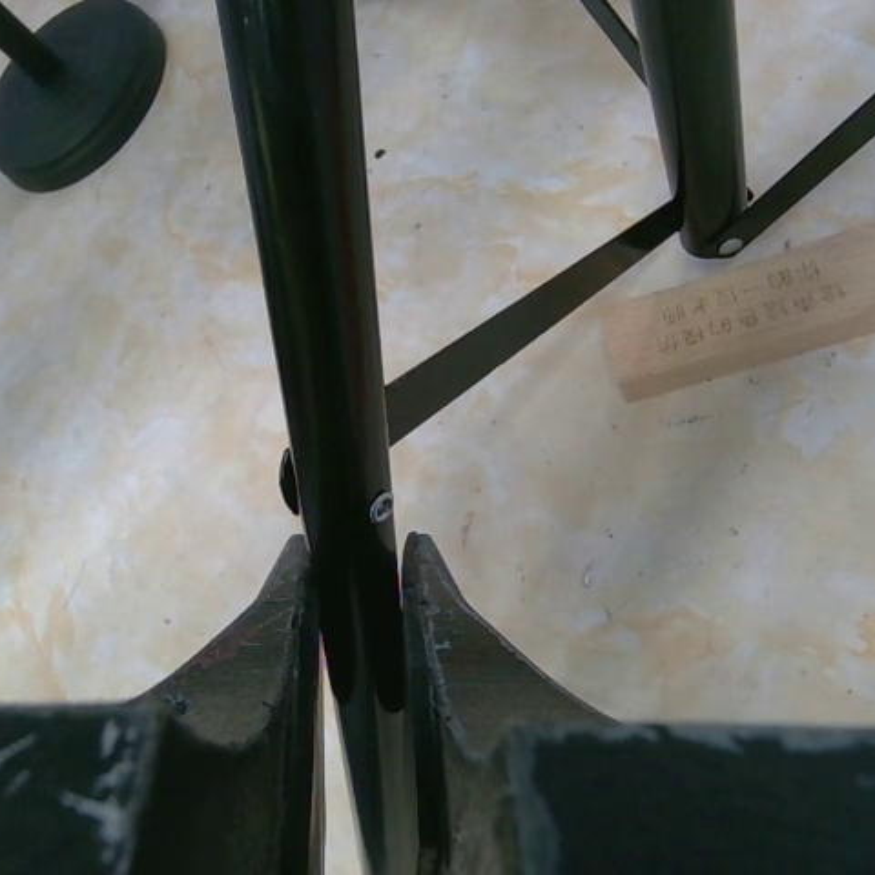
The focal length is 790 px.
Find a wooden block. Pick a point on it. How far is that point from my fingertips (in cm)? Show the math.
Where the fingertips would meet: at (373, 551), depth ~ 14.9 cm
Wooden block: at (826, 292), depth ~ 20.3 cm
Forward = object depth - fingertip depth = 20.3 - 14.9 = 5.4 cm
Right of the fingertips ~ 11.6 cm
Down from the fingertips ~ -5.9 cm
Total distance = sqrt(forward**2 + right**2 + down**2) = sqrt(5.4**2 + 11.6**2 + (-5.9)**2) = 14.1 cm
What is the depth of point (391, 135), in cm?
30.6
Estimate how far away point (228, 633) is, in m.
0.095
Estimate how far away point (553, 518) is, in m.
0.229
